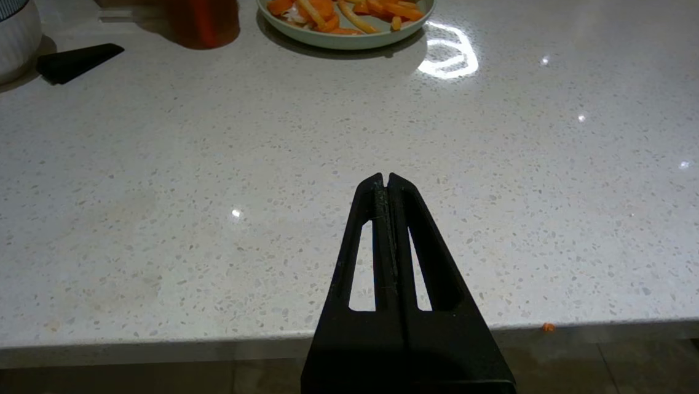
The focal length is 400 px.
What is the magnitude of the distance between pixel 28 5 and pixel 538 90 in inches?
17.58

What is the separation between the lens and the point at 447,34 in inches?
17.44

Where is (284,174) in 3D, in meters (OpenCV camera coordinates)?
(-0.048, -0.016, 0.296)

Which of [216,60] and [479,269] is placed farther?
[216,60]

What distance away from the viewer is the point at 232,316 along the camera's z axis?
222 mm

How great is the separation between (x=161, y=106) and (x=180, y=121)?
30 millimetres

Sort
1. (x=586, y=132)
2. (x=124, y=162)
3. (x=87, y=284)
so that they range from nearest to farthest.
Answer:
(x=87, y=284)
(x=124, y=162)
(x=586, y=132)

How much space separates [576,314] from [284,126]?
0.246 m

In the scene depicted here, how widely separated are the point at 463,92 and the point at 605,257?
0.619 feet

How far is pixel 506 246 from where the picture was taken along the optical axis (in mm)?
257

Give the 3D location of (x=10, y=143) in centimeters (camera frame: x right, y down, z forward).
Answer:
(-26.2, -4.1, 31.1)

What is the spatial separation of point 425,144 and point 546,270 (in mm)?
131

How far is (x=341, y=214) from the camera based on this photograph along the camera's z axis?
0.271m

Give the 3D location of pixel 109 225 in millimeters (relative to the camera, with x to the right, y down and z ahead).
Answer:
(-158, 19, 263)

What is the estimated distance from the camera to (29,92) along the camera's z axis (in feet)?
1.157

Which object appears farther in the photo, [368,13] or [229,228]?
[368,13]

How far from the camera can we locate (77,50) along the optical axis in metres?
0.377

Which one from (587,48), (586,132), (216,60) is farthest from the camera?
(587,48)

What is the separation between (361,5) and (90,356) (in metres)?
0.406

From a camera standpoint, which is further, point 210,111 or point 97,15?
point 97,15

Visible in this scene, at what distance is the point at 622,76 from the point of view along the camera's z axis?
1.318ft

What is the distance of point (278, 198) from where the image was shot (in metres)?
0.280

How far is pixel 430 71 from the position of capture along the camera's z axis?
39.4cm
